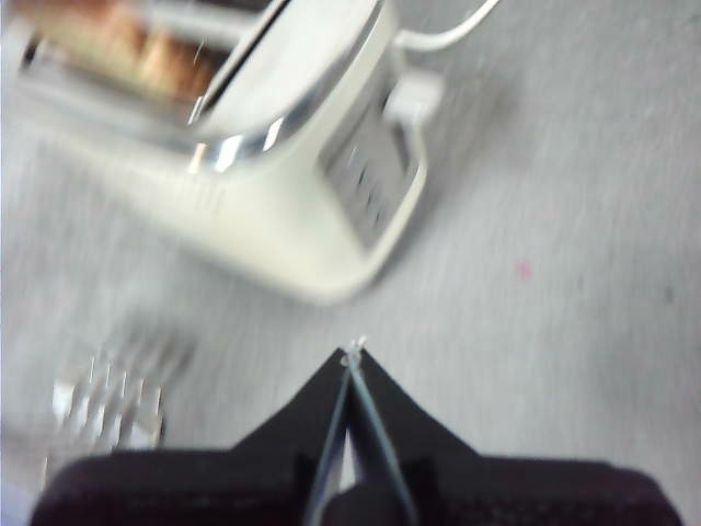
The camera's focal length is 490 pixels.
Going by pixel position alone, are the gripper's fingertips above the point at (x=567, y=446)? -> yes
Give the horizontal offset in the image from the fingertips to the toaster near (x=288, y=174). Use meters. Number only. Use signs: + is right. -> -0.033
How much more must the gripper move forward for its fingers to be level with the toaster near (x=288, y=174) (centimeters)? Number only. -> 12.1
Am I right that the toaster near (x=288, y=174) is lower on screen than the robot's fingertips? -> no
